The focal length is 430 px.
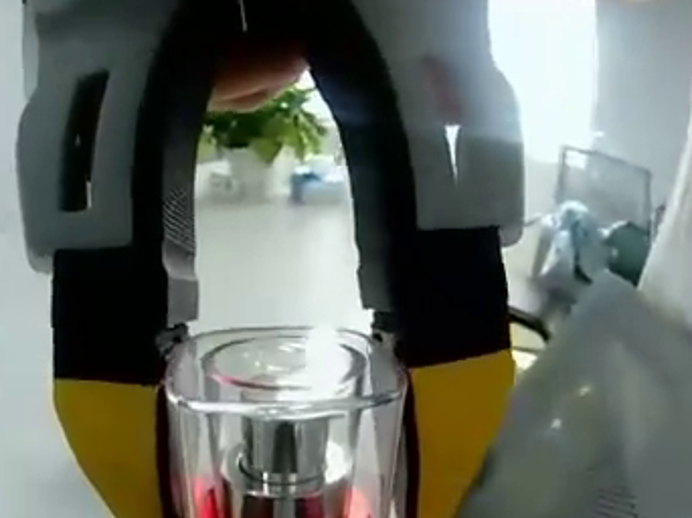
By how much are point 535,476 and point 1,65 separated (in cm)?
303.7

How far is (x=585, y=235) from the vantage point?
138.3 centimetres

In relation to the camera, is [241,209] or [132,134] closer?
[132,134]

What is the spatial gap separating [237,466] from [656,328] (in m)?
0.248

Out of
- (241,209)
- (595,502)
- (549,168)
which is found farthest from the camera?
(549,168)

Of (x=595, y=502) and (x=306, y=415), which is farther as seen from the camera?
(x=595, y=502)

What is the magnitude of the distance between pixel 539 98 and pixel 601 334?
85.07 inches

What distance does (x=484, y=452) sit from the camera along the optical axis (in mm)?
70

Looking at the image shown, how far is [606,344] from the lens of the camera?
23.4cm

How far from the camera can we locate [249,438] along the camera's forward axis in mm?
58

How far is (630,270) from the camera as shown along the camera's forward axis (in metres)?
1.336

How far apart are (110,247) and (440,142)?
0.057 meters

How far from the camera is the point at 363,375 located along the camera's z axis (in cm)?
6.8

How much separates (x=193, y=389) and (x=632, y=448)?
8.46 inches

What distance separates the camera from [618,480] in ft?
0.531

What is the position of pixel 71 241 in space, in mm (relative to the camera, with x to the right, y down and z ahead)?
(-44, -5, 60)

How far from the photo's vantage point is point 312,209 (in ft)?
3.137

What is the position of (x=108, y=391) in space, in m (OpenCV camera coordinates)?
(-0.038, 0.020, 0.059)

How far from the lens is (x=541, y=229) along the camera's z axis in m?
1.467

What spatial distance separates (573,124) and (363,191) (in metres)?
2.343

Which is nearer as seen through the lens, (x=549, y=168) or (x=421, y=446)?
(x=421, y=446)

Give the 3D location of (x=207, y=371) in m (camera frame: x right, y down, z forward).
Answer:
(-0.023, 0.018, 0.065)

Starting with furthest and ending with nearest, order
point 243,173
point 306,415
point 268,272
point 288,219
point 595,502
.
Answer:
1. point 243,173
2. point 288,219
3. point 268,272
4. point 595,502
5. point 306,415
